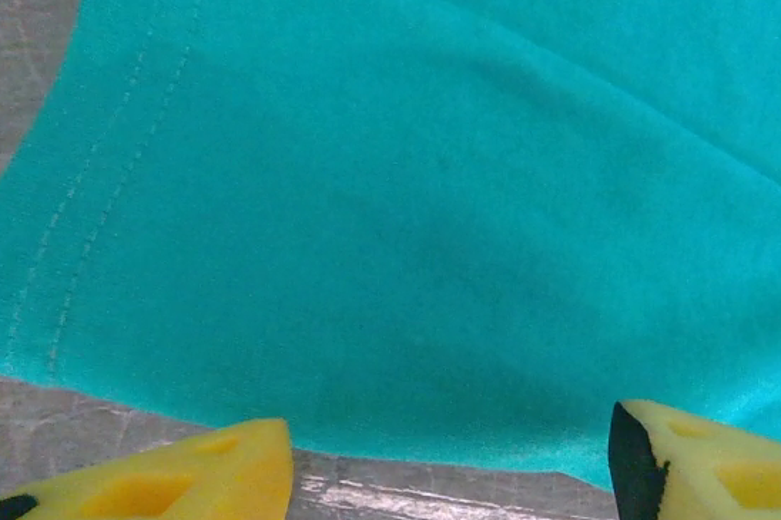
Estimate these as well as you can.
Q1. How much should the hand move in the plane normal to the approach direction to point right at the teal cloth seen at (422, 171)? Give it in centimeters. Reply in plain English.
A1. You'd move 0.6 centimetres to the left and 3.2 centimetres up.

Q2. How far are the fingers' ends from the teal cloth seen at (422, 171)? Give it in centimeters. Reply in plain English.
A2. That's about 4.9 centimetres.

